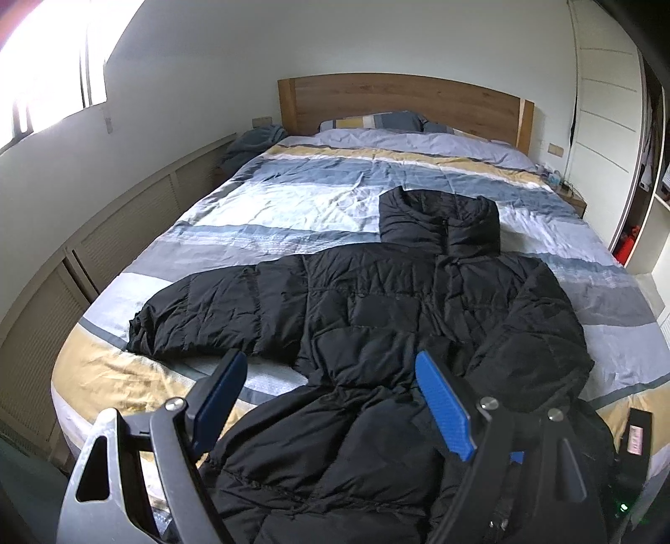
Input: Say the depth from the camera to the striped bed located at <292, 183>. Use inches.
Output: About 36.5 inches from the camera.
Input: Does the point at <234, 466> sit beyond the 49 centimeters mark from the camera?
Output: no
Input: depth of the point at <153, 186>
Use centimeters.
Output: Depth: 113.5 centimeters.
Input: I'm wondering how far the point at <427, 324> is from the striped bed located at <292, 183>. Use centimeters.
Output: Looks like 76.4 centimeters.
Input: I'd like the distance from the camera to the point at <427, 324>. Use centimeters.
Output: Roughly 37.8 centimeters.
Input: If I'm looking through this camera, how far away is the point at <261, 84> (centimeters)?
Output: Roughly 146.7 centimeters from the viewpoint.
